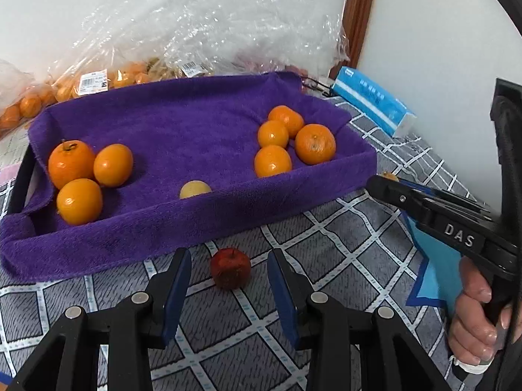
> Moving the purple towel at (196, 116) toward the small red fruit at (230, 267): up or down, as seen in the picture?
down
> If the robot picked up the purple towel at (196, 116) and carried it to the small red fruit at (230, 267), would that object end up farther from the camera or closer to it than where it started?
closer
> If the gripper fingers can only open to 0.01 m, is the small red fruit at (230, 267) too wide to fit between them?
Yes
